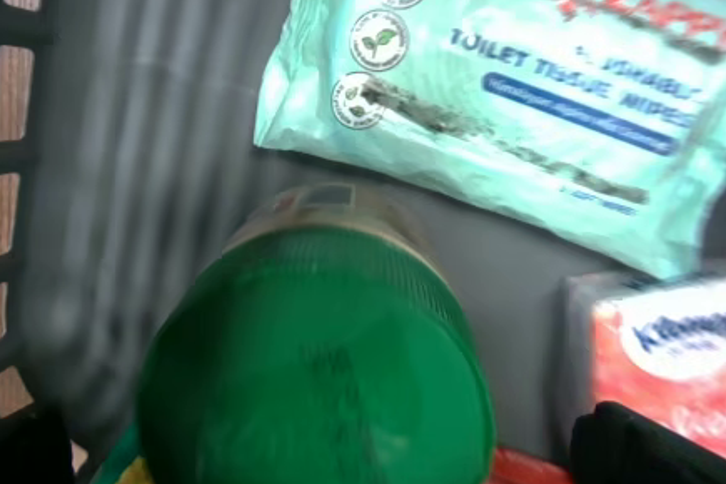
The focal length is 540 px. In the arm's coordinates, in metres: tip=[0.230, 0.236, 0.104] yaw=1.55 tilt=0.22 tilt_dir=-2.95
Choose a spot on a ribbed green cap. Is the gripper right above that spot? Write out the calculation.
Ribbed green cap: at (316, 408)
Where the gripper would land: (325, 431)
Error right in the image ≈ -0.001 m
Error up in the image ≈ 0.005 m
Image right, in the arm's axes = (cos(yaw), sin(yaw)) = (cos(1.55), sin(1.55)) = (0.021, 1.000)
Image up, in the arm's axes = (-sin(yaw), cos(yaw)) = (-1.000, 0.021)
Move = error right × image right + error up × image up = -0.001 × (0.021, 1.000) + 0.005 × (-1.000, 0.021) = (-0.005, -0.001) m
Target = tip + move = (0.230, 0.236) + (-0.005, -0.001) = (0.225, 0.235) m
Distance to move = √((-0.005)² + (-0.001)²) = 0.005 m
Lined up (within 0.02 m)? 0.005 < 0.02, so yes
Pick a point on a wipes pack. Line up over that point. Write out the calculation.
Wipes pack: at (519, 70)
Where the gripper would land: (325, 431)
Error right in the image ≈ 0.044 m
Error up in the image ≈ 0.064 m
Image right, in the arm's axes = (cos(yaw), sin(yaw)) = (cos(1.55), sin(1.55)) = (0.021, 1.000)
Image up, in the arm's axes = (-sin(yaw), cos(yaw)) = (-1.000, 0.021)
Move = error right × image right + error up × image up = 0.044 × (0.021, 1.000) + 0.064 × (-1.000, 0.021) = (-0.063, 0.045) m
Target = tip + move = (0.230, 0.236) + (-0.063, 0.045) = (0.167, 0.281) m
Distance to move = √((-0.063)² + 0.045²) = 0.077 m
Lined up to begin with (within 0.02 m)? 0.077 ≥ 0.02, so no
